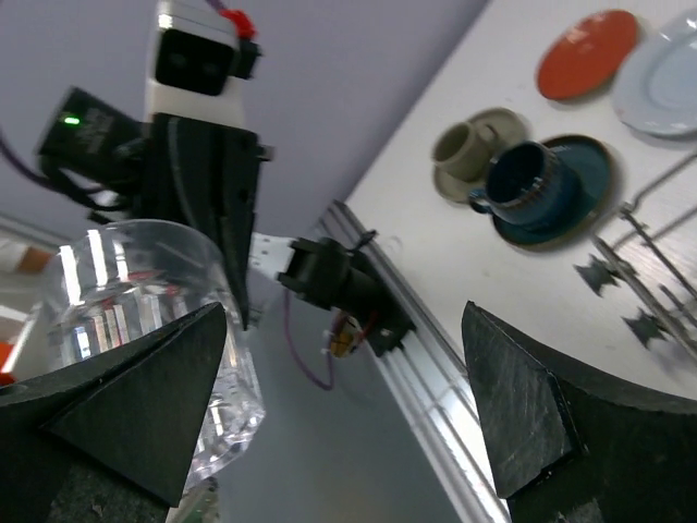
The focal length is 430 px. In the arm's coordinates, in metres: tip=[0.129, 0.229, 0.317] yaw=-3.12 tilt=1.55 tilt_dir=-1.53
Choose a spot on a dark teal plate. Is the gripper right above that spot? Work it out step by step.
Dark teal plate: pixel (577, 175)
Where the gripper would land: (673, 457)
Offset right in the image: about 0.025 m (measured parallel to the ground, though from here the point appears left of the landing spot)
Offset up in the image: about 0.272 m
Image right, in the arm's axes = (cos(yaw), sin(yaw)) = (cos(-3.12), sin(-3.12)) = (-1.000, -0.022)
Image up, in the arm's axes = (-sin(yaw), cos(yaw)) = (0.022, -1.000)
Move = offset right * image right + offset up * image up = 0.025 * (-1.000, -0.022) + 0.272 * (0.022, -1.000) = (-0.019, -0.273) m
New position = tip + move = (0.129, 0.229) + (-0.019, -0.273) = (0.110, -0.044) m
Length of the move = sqrt((-0.019)^2 + (-0.273)^2) = 0.274 m
Lined up (within 0.02 m)? 0.274 >= 0.02, so no
